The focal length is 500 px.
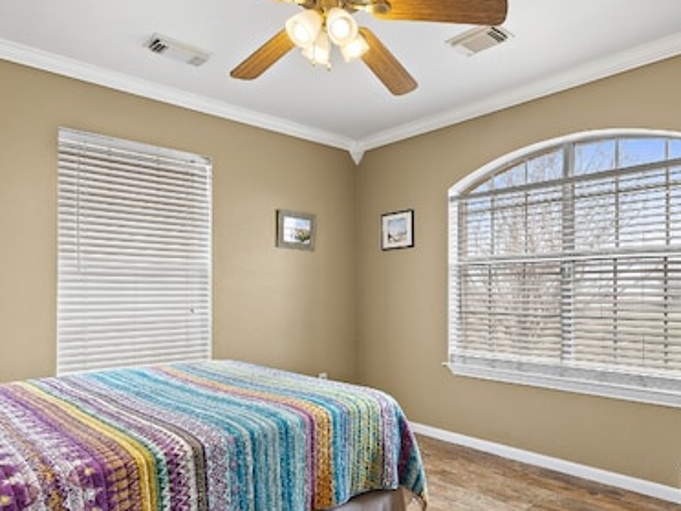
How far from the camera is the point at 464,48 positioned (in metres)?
2.89

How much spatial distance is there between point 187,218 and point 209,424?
243cm

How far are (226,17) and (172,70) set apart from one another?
84cm

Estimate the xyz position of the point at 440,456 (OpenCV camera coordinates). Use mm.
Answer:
(734, 1469, 3459)

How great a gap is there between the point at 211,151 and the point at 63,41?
1.08 m

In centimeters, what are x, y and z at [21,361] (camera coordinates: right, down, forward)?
(-183, 64, 326)

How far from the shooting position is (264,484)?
5.33 feet

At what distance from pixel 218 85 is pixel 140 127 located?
60 cm

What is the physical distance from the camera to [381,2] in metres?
1.87

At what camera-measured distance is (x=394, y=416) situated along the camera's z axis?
203cm

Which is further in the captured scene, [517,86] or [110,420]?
[517,86]

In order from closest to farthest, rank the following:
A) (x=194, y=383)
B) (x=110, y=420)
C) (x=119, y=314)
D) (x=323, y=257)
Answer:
(x=110, y=420) → (x=194, y=383) → (x=119, y=314) → (x=323, y=257)

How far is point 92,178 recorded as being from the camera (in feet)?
11.7

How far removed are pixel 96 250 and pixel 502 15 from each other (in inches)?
113

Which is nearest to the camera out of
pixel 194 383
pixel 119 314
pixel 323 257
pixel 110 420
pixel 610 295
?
pixel 110 420

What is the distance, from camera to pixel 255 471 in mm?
1609

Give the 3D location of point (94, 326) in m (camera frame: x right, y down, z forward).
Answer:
(-1.54, 0.48, 3.51)

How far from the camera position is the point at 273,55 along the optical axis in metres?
2.38

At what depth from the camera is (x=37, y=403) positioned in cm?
211

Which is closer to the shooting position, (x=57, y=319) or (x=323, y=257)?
(x=57, y=319)

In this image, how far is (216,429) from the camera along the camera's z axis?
1653 mm

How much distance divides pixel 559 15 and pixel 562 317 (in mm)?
1800

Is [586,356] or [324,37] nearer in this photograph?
[324,37]
